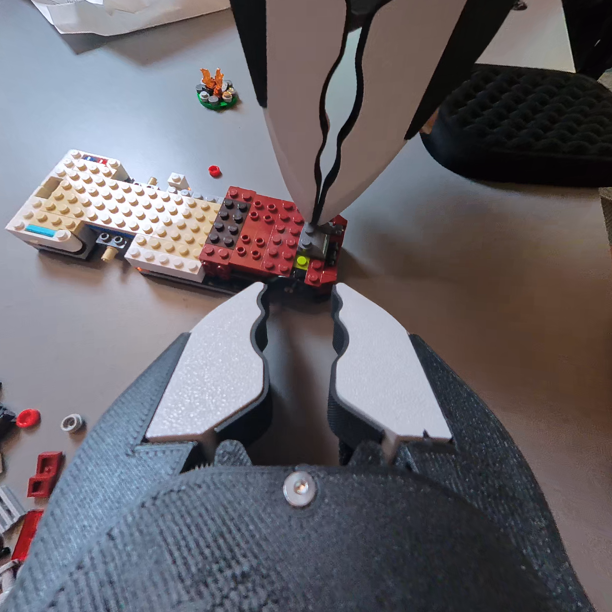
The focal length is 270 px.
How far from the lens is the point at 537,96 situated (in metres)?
0.229

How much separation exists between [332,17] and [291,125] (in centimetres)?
3.3

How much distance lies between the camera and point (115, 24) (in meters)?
0.234

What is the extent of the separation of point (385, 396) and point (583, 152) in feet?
0.882

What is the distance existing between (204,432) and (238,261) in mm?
94

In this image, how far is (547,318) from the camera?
172mm

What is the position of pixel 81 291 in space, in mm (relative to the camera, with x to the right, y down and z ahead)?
(-128, -8, 151)

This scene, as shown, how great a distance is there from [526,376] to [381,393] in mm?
136

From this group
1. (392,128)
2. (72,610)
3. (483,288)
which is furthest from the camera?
(483,288)

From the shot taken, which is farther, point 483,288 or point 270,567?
point 483,288

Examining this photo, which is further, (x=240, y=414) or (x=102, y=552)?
(x=240, y=414)

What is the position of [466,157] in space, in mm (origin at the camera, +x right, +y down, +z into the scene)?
(121, -112, 205)

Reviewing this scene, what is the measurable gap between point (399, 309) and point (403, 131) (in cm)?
9.4

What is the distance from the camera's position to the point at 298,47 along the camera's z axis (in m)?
0.093

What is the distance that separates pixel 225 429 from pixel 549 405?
0.584 ft

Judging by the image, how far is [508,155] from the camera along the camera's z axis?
0.201 m

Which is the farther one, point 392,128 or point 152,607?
point 392,128

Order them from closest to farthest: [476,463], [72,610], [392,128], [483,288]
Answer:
1. [72,610]
2. [476,463]
3. [392,128]
4. [483,288]

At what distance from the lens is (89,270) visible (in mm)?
157

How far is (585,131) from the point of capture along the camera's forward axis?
216mm

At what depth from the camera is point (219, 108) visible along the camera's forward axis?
0.218m

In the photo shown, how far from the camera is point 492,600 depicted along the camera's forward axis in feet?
0.127

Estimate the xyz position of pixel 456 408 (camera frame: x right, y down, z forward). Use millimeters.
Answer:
(39, 26, 70)
